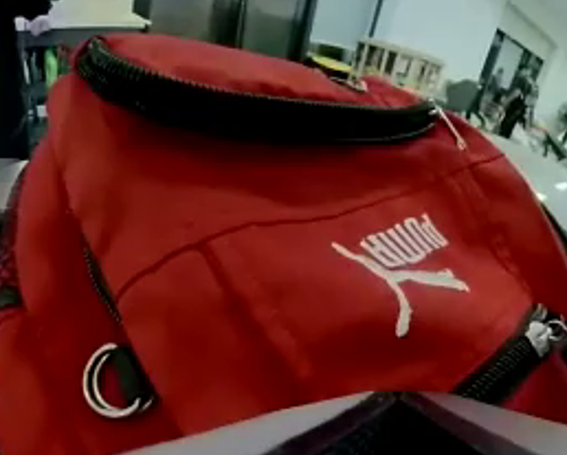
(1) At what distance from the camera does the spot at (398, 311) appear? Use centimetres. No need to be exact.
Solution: Around 11cm.
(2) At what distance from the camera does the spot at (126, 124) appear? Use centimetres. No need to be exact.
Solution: Around 13cm.
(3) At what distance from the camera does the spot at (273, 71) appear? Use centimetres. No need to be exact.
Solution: Around 16cm.
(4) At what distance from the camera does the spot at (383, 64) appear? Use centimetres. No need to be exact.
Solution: Around 229cm.
